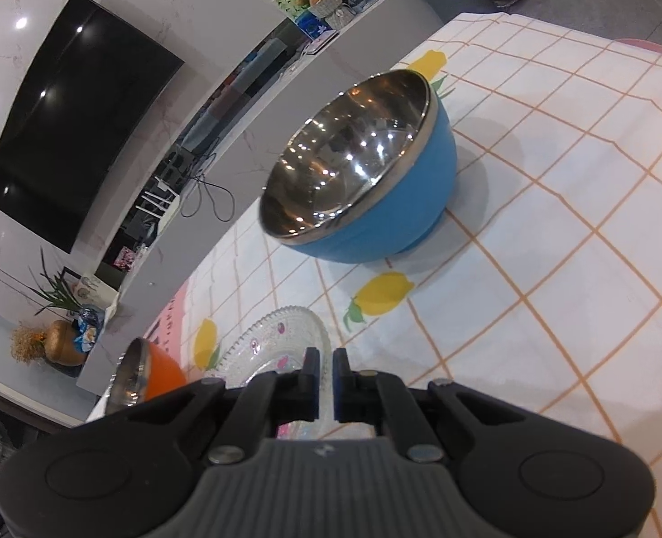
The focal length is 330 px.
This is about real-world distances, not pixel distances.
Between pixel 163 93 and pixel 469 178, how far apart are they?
5.219ft

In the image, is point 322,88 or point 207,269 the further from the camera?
point 322,88

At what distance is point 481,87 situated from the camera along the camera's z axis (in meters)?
0.231

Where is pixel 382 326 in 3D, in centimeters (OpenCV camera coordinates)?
(3.0, 3.3, 19.2)

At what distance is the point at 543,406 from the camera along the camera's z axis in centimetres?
11.0

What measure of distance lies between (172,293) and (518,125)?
5.861 ft

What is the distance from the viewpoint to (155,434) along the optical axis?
0.056m

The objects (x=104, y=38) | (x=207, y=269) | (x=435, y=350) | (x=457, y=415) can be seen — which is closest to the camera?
(x=457, y=415)

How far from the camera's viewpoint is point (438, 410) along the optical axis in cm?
7.7

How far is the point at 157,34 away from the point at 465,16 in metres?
1.434

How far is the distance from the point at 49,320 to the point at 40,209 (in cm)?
97.1

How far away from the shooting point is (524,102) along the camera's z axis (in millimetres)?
191

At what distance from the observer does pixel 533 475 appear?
44mm

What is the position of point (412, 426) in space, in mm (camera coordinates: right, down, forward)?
(18, 34, 66)

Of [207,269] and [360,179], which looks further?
[207,269]

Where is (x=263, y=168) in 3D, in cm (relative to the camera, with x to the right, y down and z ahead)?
(-28.8, -43.2, 140.1)

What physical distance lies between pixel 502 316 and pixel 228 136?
1.541 meters

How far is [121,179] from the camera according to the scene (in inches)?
58.30

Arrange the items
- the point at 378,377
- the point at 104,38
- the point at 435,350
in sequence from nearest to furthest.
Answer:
the point at 378,377 → the point at 435,350 → the point at 104,38

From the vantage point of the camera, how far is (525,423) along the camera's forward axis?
6.0 centimetres

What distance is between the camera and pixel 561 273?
0.130 meters

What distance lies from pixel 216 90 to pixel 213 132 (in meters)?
0.212
